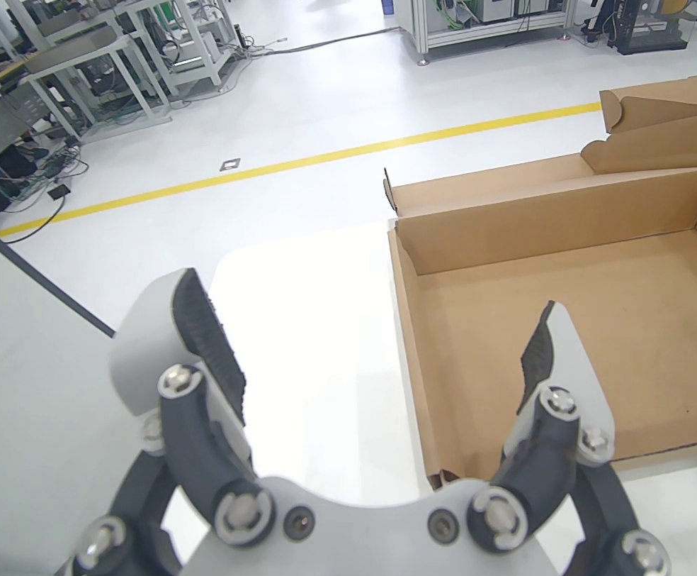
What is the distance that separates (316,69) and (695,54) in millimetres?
2929

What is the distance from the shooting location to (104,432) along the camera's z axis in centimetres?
51.6

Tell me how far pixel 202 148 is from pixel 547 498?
2860 mm

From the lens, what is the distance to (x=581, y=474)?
7.4cm

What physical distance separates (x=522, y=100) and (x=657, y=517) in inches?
92.84

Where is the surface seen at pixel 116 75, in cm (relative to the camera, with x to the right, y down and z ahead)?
(-226.9, -206.7, 328.4)

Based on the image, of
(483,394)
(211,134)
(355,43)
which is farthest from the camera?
(355,43)

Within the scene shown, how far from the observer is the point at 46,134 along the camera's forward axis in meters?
3.510

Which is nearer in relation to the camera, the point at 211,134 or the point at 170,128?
the point at 211,134

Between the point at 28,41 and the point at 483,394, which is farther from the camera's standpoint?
the point at 28,41

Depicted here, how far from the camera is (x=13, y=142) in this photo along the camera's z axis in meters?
2.846

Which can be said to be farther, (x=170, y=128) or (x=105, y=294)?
(x=170, y=128)

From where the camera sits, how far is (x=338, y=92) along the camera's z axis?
2596 mm

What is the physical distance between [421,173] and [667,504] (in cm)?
168.0

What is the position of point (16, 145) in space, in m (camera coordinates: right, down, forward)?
(-2.939, -1.253, 2.950)

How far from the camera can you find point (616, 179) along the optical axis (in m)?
0.301

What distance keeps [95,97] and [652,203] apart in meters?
4.650

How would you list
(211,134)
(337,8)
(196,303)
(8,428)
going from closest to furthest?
(196,303)
(8,428)
(211,134)
(337,8)

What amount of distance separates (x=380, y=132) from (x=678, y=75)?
1906 mm

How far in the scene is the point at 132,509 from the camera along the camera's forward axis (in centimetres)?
7.2

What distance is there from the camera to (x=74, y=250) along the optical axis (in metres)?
1.987

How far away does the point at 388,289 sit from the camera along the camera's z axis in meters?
0.367

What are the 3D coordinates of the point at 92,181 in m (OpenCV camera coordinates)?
(-1.910, -0.794, 2.555)
